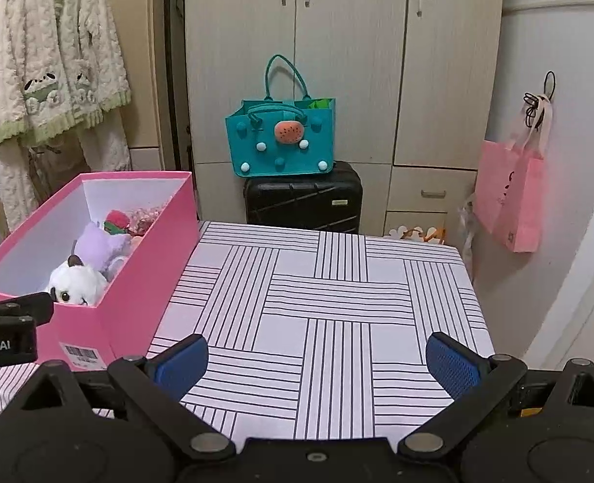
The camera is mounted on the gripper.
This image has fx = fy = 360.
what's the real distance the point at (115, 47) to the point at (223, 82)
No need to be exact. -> 41cm
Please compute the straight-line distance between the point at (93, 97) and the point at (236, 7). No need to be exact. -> 55cm
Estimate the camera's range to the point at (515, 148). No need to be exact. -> 90cm
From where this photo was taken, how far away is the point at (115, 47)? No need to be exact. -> 98cm
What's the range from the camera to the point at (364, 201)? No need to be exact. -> 132cm
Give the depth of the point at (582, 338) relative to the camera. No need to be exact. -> 77cm
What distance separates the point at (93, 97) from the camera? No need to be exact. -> 100cm
